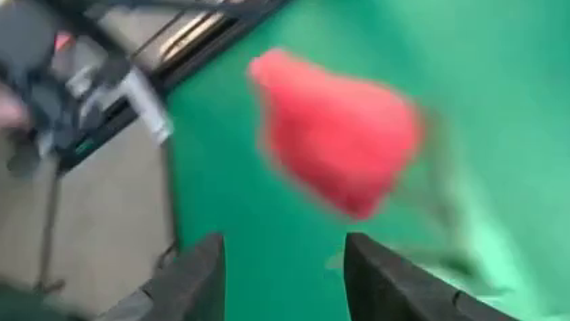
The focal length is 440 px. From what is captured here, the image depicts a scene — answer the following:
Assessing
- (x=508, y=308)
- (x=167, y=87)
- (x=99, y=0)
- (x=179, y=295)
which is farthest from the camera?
(x=167, y=87)

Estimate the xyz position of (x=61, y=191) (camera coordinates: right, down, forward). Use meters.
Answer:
(-1.302, 0.181, 2.421)

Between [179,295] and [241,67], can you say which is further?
[241,67]

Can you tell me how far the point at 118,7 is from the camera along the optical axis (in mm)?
672

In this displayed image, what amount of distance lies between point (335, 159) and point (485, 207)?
0.34m

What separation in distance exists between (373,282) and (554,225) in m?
0.34

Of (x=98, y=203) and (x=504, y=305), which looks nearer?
(x=504, y=305)

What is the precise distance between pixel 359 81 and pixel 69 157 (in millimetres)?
611

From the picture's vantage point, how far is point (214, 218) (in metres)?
0.57

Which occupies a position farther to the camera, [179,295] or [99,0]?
[99,0]

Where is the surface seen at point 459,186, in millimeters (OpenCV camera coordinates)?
(161, 25, 423)

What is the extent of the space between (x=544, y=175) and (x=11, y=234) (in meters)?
2.85

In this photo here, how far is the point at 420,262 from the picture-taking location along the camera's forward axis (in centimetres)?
40.2

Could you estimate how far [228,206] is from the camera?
567 millimetres

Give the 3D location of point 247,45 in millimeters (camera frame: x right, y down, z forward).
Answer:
(-67, -196, 752)

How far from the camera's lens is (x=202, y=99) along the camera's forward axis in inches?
29.04

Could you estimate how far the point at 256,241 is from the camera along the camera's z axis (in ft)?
1.68

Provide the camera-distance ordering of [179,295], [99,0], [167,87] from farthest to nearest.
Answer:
[167,87], [99,0], [179,295]

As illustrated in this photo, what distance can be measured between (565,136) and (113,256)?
1.81 metres

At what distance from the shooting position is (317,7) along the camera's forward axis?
2.305 ft

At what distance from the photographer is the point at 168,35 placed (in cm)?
85.9

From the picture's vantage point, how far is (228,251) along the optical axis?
52.5 centimetres

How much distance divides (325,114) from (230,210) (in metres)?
0.46
